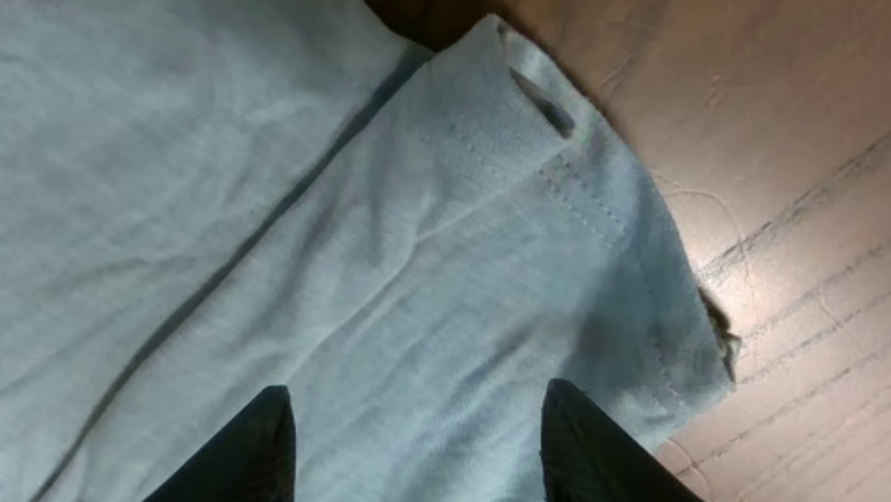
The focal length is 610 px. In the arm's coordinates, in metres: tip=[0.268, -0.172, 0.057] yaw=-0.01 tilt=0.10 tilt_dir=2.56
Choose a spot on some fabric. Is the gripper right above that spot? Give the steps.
Fabric: pixel (146, 231)
Spot straight below the gripper: (437, 250)
Offset right in the picture ≈ -0.081 m
Offset up in the picture ≈ 0.000 m
Picture right, in the arm's axes = (cos(yaw), sin(yaw)) = (cos(-0.01), sin(-0.01)) = (1.000, -0.010)
Picture up, in the arm's axes = (-sin(yaw), cos(yaw)) = (0.010, 1.000)
Move = offset right * picture right + offset up * picture up = -0.081 * (1.000, -0.010) + 0.000 * (0.010, 1.000) = (-0.081, 0.001) m
Goal = tip + move = (0.268, -0.172) + (-0.081, 0.001) = (0.187, -0.171) m
Length of the move = sqrt((-0.081)^2 + 0.001^2) = 0.081 m
Lined up (within 0.02 m)? 0.081 >= 0.02, so no
